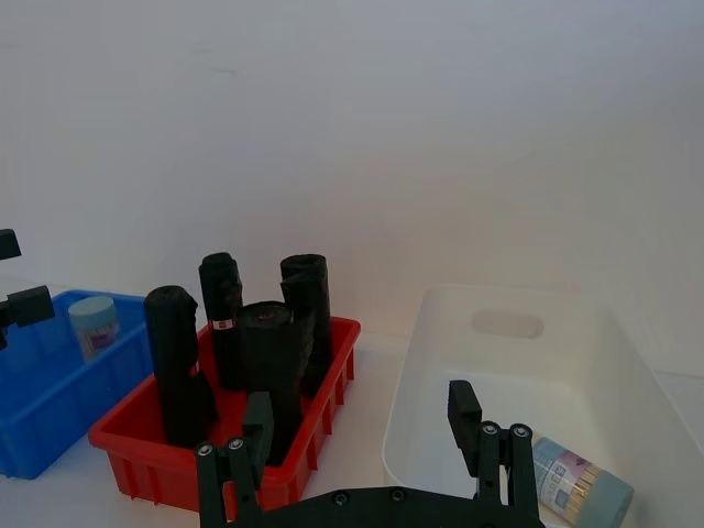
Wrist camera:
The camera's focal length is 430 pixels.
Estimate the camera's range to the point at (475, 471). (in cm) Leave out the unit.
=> 13.1
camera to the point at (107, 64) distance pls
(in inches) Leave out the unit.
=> 23.1
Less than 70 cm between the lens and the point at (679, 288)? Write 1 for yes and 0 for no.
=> 1
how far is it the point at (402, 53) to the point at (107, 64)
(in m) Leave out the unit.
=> 0.407
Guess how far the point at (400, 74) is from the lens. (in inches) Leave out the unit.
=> 19.2
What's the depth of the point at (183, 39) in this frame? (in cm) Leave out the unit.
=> 54.5
